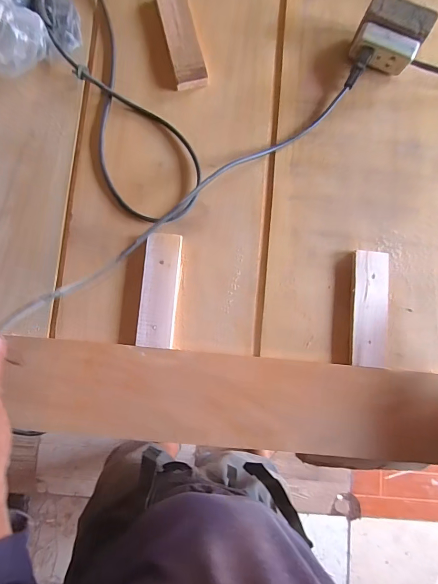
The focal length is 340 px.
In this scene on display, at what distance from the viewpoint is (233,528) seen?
0.316m

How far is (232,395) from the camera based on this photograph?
41.4cm

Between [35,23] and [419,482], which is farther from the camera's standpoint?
[419,482]

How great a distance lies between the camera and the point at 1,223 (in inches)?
17.78

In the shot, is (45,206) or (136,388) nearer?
(136,388)

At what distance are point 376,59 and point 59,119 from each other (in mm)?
444

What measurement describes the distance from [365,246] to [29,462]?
132.9 centimetres

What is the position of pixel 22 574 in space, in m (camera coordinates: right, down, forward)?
(-0.184, 0.264, 0.286)

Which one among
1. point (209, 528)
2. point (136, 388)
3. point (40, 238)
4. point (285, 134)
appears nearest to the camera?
point (209, 528)

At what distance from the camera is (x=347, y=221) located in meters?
0.487

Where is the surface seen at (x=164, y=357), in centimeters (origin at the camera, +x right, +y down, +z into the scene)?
(-7.0, 8.4, 42.0)

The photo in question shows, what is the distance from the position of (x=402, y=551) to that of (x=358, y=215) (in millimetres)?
1411

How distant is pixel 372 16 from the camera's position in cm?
48.4

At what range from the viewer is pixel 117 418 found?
404mm

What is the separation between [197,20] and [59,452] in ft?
4.361

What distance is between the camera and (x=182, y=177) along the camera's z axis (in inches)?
18.80

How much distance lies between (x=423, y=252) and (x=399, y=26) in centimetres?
28.7

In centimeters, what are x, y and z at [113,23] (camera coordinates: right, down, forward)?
(-15.4, -38.1, 51.9)

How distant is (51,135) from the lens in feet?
1.592

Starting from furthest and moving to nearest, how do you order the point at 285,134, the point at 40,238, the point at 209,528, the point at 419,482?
the point at 419,482 > the point at 285,134 > the point at 40,238 > the point at 209,528

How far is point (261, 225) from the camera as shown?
1.574 ft

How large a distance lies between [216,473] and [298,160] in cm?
52.1
